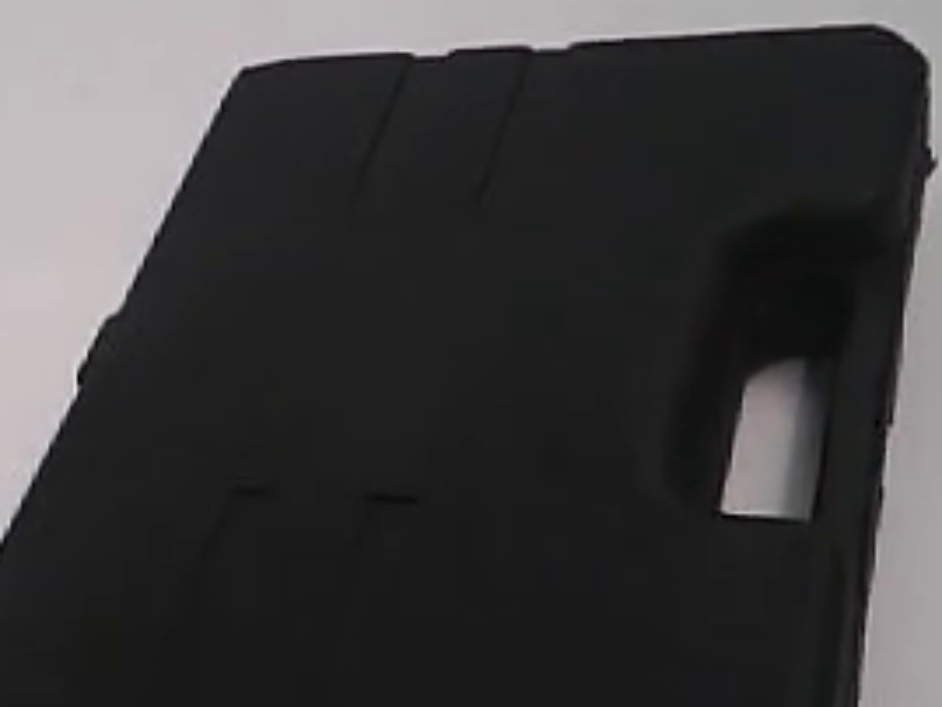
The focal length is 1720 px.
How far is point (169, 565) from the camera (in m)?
0.440
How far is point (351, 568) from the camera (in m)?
0.421
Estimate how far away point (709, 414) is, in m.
0.451
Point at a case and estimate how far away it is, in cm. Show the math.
Pixel: (376, 544)
Opposite edges: (79, 391), (881, 496)
Apparent span = √((881 - 79)² + (496 - 391)²) = 809 px
True span ≈ 21.6 cm
Distance = focal length × true span / apparent span = 1720 × 21.6 / 809 = 45.9 cm
